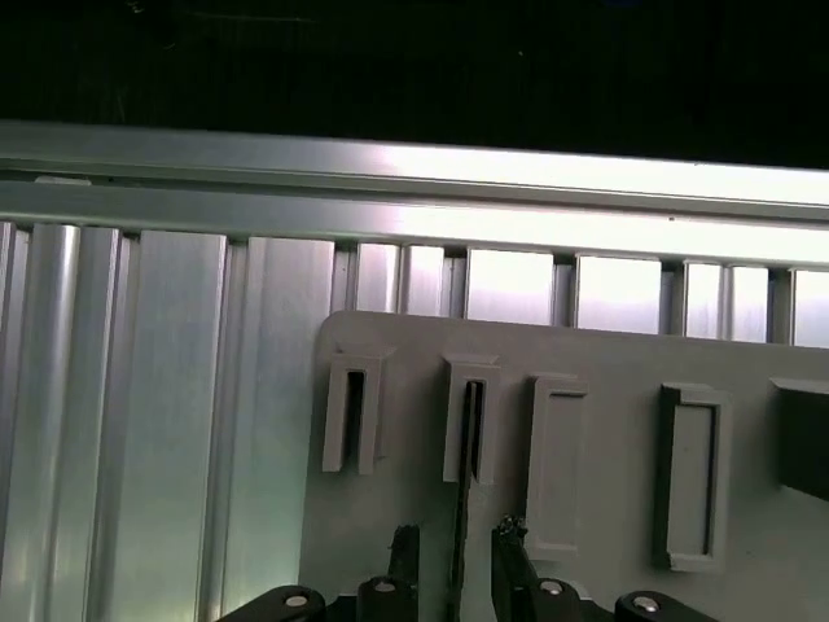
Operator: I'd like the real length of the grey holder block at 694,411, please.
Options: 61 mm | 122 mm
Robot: 61 mm
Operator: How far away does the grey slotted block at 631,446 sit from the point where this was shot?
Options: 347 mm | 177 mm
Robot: 177 mm
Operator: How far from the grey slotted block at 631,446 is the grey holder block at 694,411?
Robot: 24 mm
